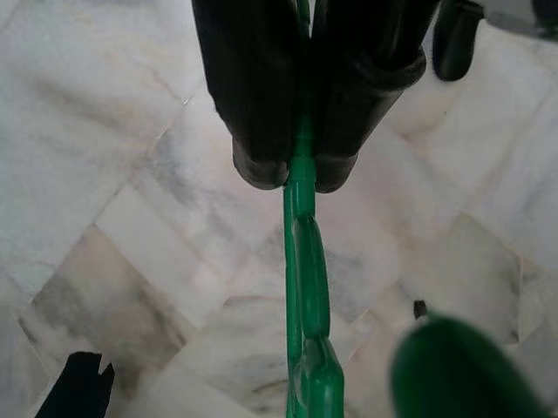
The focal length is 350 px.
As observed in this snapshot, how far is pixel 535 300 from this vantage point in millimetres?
730

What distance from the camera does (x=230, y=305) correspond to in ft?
2.383

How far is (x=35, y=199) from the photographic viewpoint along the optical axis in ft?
2.227

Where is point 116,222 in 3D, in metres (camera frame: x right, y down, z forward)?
(-0.324, 0.013, 0.686)

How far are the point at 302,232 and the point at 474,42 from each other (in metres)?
0.703

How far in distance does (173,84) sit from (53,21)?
0.756 feet

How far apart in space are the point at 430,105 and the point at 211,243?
48.9 cm

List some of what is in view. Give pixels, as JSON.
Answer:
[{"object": "green hanger", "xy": [305, 287]}]

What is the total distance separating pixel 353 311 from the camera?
2.396 feet

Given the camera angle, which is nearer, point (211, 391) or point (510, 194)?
point (510, 194)

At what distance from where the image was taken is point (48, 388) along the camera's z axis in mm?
781

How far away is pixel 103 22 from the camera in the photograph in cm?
60.4

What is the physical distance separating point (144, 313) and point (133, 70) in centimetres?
48.4

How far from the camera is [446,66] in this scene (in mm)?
611

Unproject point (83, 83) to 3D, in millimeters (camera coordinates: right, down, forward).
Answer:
(-359, -242, 628)

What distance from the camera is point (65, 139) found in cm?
65.2

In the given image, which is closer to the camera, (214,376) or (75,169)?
(75,169)
